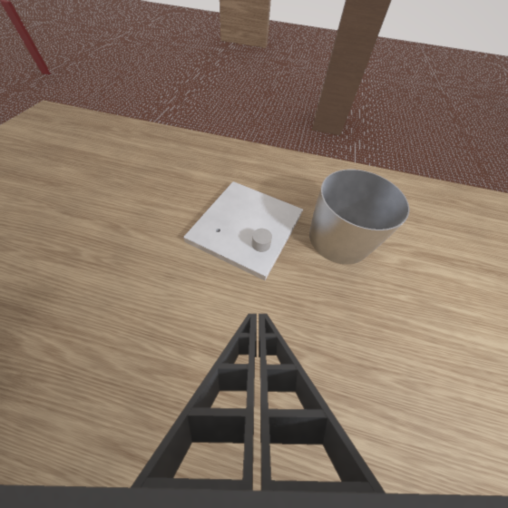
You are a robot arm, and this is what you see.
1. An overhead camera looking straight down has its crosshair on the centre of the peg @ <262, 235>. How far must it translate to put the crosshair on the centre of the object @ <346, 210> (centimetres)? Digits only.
13
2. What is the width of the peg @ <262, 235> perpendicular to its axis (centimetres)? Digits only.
3
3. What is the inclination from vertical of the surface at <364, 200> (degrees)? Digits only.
5
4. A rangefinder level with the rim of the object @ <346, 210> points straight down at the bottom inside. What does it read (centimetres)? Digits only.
9
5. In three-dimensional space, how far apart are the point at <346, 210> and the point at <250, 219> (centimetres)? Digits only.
16
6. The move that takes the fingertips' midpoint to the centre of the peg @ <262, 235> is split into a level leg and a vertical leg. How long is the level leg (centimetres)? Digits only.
17
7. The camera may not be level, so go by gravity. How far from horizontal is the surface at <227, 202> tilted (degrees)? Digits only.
0
